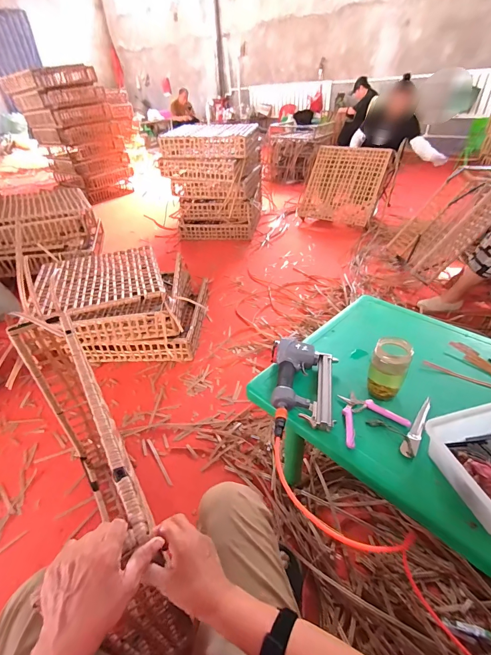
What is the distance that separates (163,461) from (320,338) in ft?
2.37

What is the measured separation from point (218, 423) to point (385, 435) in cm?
74.7

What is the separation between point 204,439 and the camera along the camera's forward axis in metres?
1.19

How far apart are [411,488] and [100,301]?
1367mm

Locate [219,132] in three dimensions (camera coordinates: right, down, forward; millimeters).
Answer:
(-192, -1432, 2400)

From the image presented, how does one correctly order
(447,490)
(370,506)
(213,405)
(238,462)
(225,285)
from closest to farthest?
(447,490) < (370,506) < (238,462) < (213,405) < (225,285)

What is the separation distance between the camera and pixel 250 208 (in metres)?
2.75

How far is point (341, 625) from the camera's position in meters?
0.75

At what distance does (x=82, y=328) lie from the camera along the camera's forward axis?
1.35 m

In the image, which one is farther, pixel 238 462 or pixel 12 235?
pixel 12 235

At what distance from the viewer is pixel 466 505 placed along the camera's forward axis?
52.5 centimetres

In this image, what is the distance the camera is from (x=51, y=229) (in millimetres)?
2008

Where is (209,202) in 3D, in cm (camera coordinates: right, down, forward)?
(-30.0, -104.4, 270.8)

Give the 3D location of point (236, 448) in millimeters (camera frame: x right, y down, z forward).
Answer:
(-33, 457, 1164)

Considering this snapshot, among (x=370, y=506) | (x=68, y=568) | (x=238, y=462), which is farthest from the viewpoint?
(x=238, y=462)

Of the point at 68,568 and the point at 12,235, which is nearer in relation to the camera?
the point at 68,568

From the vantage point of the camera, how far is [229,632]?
0.35 m

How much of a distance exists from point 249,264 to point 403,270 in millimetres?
1106

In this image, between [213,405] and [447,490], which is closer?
[447,490]

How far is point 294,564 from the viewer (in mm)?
837

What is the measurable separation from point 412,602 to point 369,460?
1.665 feet

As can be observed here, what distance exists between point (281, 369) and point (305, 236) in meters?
2.27

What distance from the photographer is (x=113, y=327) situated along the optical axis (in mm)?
1399
